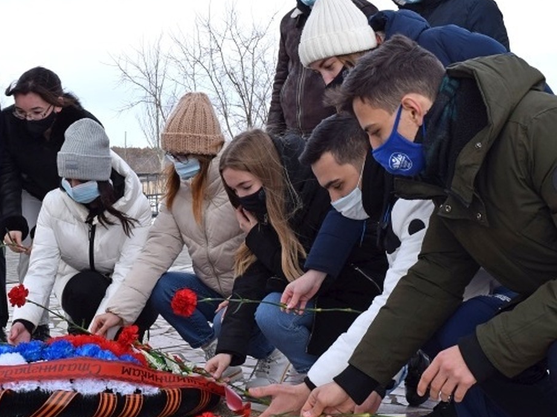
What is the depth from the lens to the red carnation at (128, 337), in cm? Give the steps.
Edge pixels: (116, 339), (138, 339)
True span parallel to the image plane ≈ 8.4 cm
Span in pixels = 138 − 116 = 22 px
Focal length ≈ 1100 px
Depth = focal length × true span ÷ span in pixels = 1100 × 8.4 ÷ 22 = 420.0 cm
